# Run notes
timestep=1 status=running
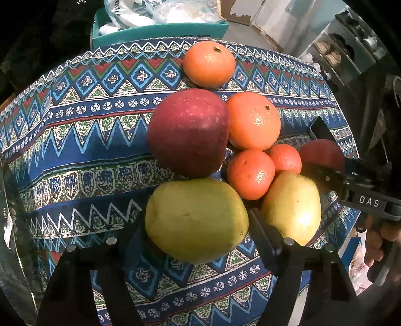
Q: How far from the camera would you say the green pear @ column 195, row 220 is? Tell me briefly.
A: Depth: 0.08 metres.
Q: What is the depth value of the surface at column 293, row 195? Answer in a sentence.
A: It's about 0.10 metres away.
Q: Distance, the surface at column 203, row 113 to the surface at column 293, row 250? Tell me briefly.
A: About 0.10 metres.
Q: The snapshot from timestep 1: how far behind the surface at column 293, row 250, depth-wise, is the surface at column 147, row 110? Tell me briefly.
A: About 0.09 metres.
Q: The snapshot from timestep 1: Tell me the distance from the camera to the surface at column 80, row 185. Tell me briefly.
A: 0.10 metres from the camera.
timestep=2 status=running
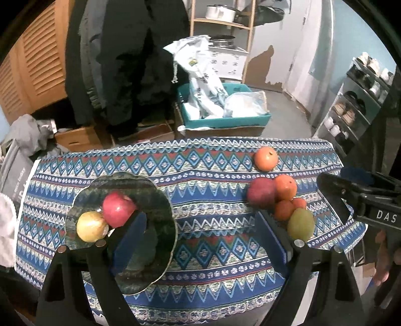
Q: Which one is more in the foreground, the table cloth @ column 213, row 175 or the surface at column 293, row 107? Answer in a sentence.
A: The closer one is the table cloth @ column 213, row 175.
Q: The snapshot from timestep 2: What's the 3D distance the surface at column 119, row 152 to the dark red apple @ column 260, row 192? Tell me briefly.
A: Around 0.35 metres, point to point.
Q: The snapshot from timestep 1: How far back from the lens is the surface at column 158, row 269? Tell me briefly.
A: Somewhere near 0.11 metres.
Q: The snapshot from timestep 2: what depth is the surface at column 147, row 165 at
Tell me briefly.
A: About 0.35 metres.
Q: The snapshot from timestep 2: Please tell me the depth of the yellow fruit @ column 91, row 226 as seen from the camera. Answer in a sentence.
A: It's 0.22 metres away.
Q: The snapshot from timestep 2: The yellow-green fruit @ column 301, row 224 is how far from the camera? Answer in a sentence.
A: That's 0.24 metres.
